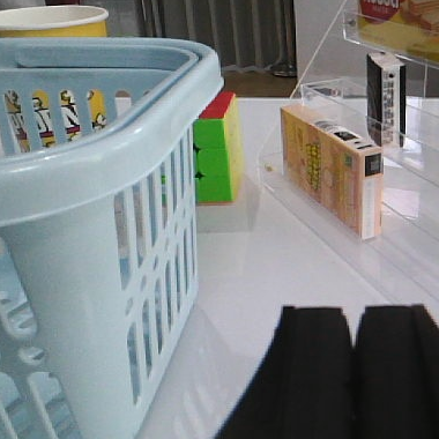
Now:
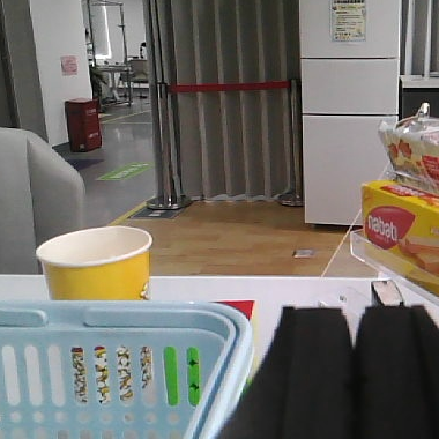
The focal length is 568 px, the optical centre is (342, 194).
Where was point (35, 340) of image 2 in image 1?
out of view
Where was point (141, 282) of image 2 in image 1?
hidden
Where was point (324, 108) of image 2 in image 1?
out of view
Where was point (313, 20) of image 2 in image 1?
out of view
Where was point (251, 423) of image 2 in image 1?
on the gripper
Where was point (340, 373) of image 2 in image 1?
on the gripper
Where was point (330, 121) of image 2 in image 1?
out of view
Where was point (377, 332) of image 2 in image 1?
on the gripper
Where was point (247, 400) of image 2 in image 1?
on the gripper
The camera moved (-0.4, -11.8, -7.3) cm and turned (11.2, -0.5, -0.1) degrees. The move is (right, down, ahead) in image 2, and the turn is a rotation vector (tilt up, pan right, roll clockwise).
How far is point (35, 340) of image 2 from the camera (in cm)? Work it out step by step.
Same point in image 1: out of view, so can't triangulate
Estimated depth ~ 47.0 cm
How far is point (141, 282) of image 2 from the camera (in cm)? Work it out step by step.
Same point in image 1: hidden, so can't triangulate
Estimated depth ~ 64.5 cm
